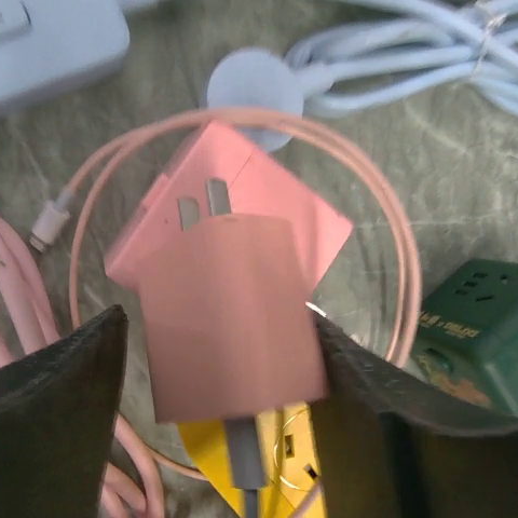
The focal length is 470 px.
> Treated as a south-up map, would the yellow plastic cube socket @ x=202, y=434 lie to the south of the pink rectangular plug @ x=217, y=155?
no
> Scanning the photo bottom row first and moving up, which gets encountered later, the yellow plastic cube socket @ x=202, y=434 or the pink rectangular plug @ x=217, y=155?
the pink rectangular plug
